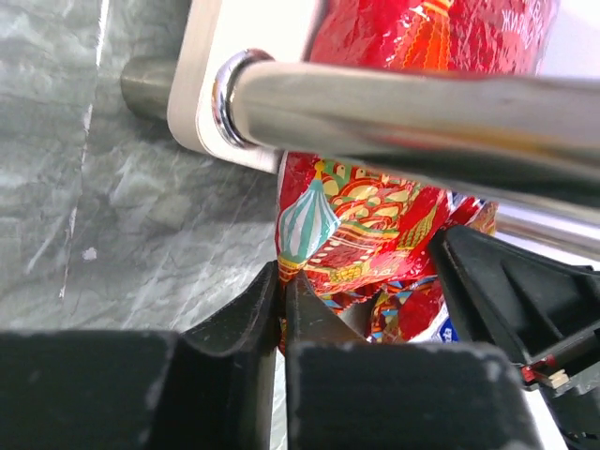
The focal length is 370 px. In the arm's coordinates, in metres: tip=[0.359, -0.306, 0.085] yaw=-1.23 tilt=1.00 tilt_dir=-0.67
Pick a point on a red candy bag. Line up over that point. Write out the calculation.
Red candy bag: at (357, 227)
Spot straight below the gripper: (180, 227)
Gap right in the image ~ 0.019 m
Gap up in the image ~ 0.019 m
Image right, in the arm's axes = (cos(yaw), sin(yaw)) = (cos(-1.23), sin(-1.23)) = (0.334, -0.942)
Image up, in the arm's axes = (-sin(yaw), cos(yaw)) = (0.942, 0.334)
Move = gap right * image right + gap up * image up = 0.019 * (0.334, -0.942) + 0.019 * (0.942, 0.334) = (0.024, -0.012) m
Goal = tip + move = (0.359, -0.306) + (0.024, -0.012) = (0.383, -0.318) m
Distance to move = sqrt(0.024**2 + (-0.012)**2) = 0.027 m
Already lined up (within 0.02 m)? 0.027 >= 0.02, so no
